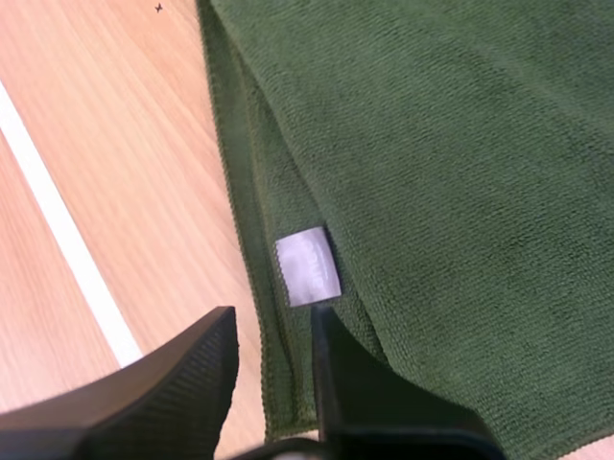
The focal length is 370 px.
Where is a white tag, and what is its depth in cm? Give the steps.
Pixel: (307, 267)
Edges: (282, 274), (334, 259)
Size in the image = sqrt((334 - 282)**2 + (274 - 259)**2) = 54 px
True size ~ 2.4 cm
Distance = focal length * true size / size in the image = 370 * 2.4 / 54 = 16.4 cm
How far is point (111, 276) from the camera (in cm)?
18.5
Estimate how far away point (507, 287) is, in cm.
15.3
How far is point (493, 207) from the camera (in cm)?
15.9
